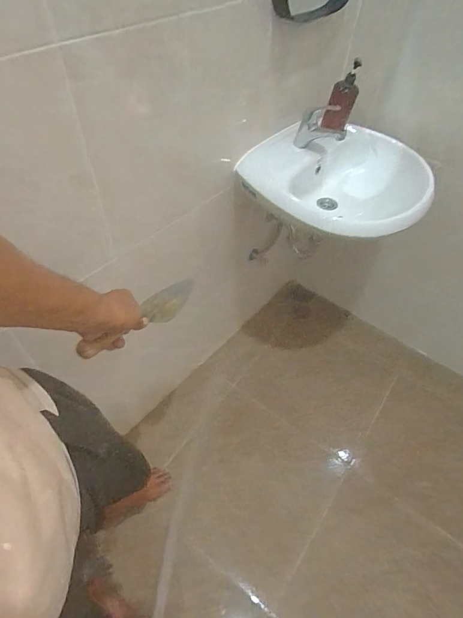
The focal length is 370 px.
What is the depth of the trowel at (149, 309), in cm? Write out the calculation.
Opposite edges: (79, 356), (193, 286)
Real span ~ 23.6 cm
Span in pixels = sqrt((193 - 79)**2 + (356 - 286)**2) = 134 px
Distance = focal length * real span / span in pixels = 370 * 23.6 / 134 = 65.2 cm
